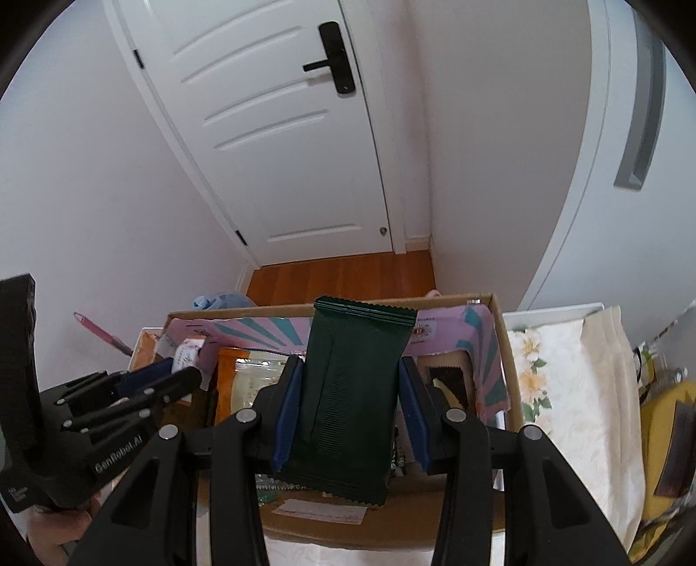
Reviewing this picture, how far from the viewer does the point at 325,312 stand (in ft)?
0.436

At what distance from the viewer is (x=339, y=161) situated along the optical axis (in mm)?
938

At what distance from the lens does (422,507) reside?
14.7cm

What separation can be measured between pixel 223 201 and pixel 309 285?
60.5 cm

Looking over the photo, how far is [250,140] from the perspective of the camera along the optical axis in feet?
2.794

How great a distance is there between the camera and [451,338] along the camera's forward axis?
0.229 metres

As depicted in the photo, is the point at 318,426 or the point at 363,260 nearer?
the point at 318,426

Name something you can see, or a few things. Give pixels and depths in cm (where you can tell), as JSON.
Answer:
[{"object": "white packet", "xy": [188, 351], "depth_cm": 18.1}, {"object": "cream bag", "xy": [605, 370]}, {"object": "white door", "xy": [283, 153], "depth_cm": 90.7}, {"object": "box", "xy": [500, 331], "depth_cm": 16.2}, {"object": "dark green packet", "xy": [348, 392], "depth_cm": 11.3}, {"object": "yellow pack", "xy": [666, 436]}]

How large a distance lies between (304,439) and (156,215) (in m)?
1.075

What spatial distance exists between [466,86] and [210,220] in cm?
118.8

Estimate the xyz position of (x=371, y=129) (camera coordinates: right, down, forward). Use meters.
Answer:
(0.082, -0.594, 0.815)

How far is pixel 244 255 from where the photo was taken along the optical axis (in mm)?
1394

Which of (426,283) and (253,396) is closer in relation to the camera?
(253,396)

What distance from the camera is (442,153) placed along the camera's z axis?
64.5 cm

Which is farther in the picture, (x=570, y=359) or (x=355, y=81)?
(x=355, y=81)

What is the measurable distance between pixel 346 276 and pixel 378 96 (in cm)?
85.5

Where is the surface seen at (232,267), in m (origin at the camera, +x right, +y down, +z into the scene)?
(-0.610, -0.158, 1.312)

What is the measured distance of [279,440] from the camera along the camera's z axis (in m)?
0.070
